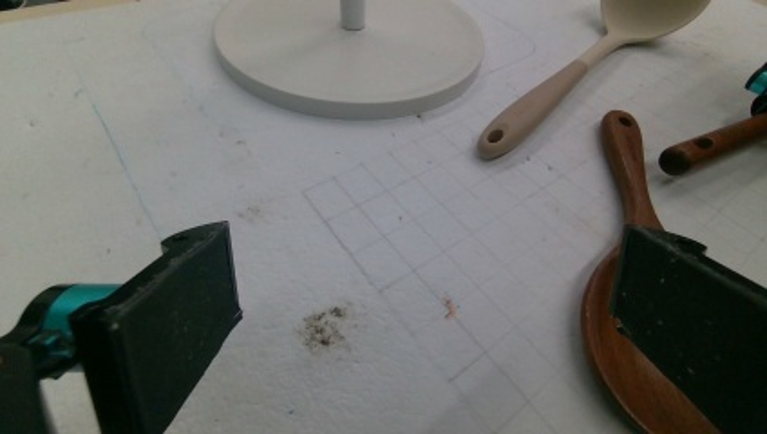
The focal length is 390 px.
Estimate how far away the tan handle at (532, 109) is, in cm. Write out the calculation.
Real size ≈ 2.0 cm
Opposite edges: (521, 98), (543, 120)
Apparent size = √((543 - 521)² + (120 - 98)²) = 31 px
Distance from the camera = focal length × real size / apparent size = 390 × 2.0 / 31 = 25.2 cm
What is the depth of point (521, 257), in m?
0.198
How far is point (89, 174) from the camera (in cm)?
20.8
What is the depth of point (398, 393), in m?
0.152
